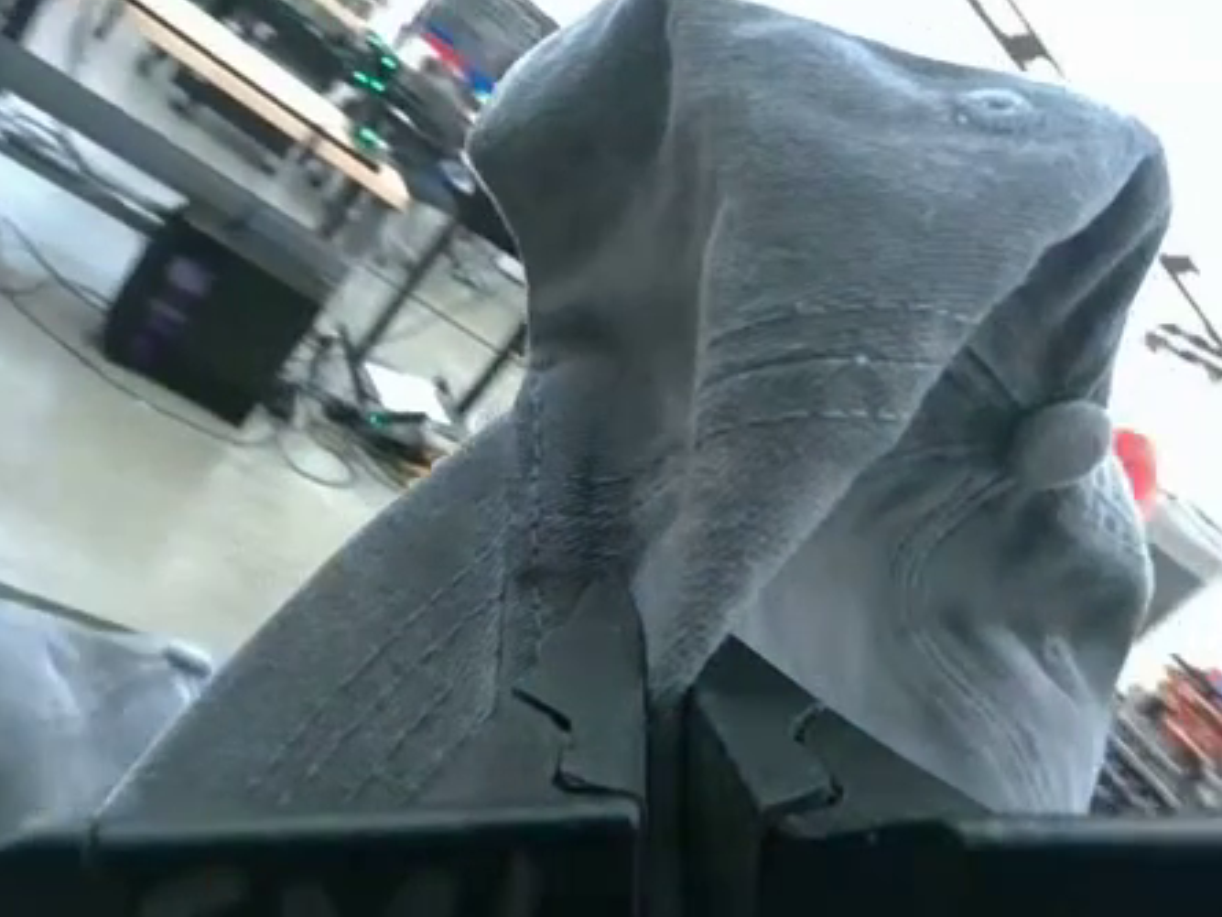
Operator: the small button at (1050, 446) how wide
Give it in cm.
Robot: Just about 1.2 cm.
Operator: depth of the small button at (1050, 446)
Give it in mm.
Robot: It's 120 mm away.
